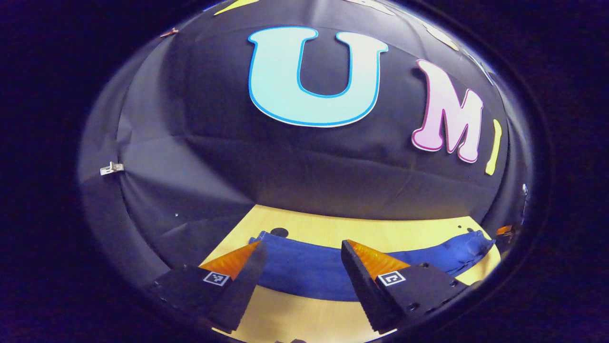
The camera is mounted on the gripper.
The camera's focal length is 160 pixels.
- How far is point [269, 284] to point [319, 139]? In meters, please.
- approx 0.377 m
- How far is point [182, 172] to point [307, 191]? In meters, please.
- approx 0.421 m
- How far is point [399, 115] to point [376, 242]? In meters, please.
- approx 0.400 m
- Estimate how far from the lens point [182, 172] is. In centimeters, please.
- I'd say 38.8 cm.
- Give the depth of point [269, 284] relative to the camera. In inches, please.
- It's 9.4 in away.
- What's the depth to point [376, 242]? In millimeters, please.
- I'd estimate 382 mm.
